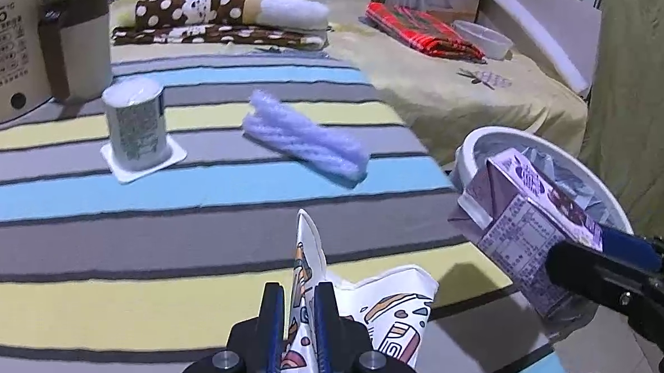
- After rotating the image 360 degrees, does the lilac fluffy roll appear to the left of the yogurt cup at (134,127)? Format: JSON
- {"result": "no"}
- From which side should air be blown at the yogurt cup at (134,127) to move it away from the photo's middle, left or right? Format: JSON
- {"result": "right"}
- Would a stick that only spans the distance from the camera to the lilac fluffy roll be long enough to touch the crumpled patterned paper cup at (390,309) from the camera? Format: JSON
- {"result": "yes"}
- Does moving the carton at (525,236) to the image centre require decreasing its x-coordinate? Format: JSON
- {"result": "yes"}
